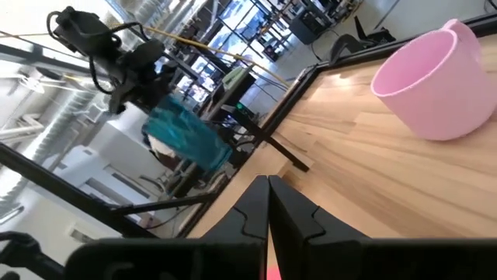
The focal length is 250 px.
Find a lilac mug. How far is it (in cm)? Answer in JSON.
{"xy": [431, 81], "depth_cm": 22.8}
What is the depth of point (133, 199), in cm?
477.2
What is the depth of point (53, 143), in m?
4.483
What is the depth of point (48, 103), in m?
4.326
